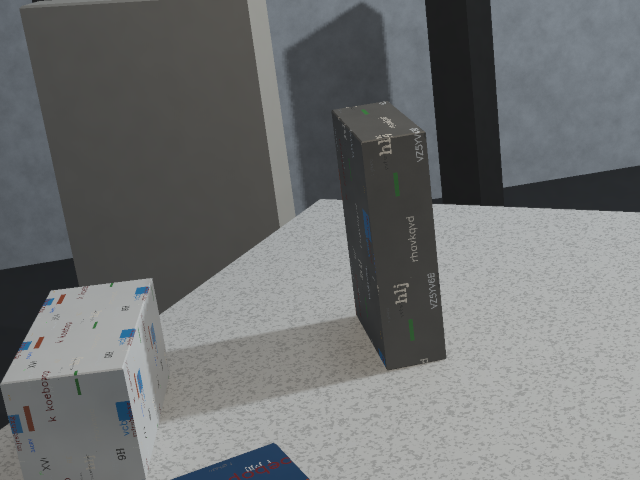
Query: Okay, how far behind the box at 89,384 does the spot at 490,358 sit? Tell me briefly.
Result: by 11.1 centimetres
Query: Okay, how far behind the spot at 74,442 does the spot at 362,285 sit? Tell me briefly.
Result: by 13.7 centimetres
Query: Okay, how far behind the spot at 277,453 does the spot at 520,138 sit? Tell me briefly.
Result: by 271.9 centimetres
Query: Okay, how far behind the spot at 153,432 does the spot at 495,130 sit? Tell me briefly.
Result: by 222.1 centimetres
Query: Calculate the distance from the spot at 495,130 to the box at 89,384. Tell me briefly.
Result: About 238.9 centimetres, straight-line.
Query: How far would I have to move to get from the spot at 362,285 to the spot at 277,453 in a straight line? Tell me briefly.
Result: The distance is about 20.2 centimetres.
